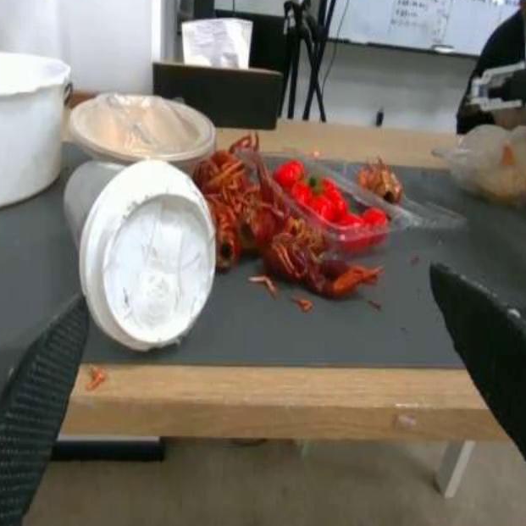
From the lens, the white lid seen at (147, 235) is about 27.7 cm away.
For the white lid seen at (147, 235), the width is 8.7 cm.
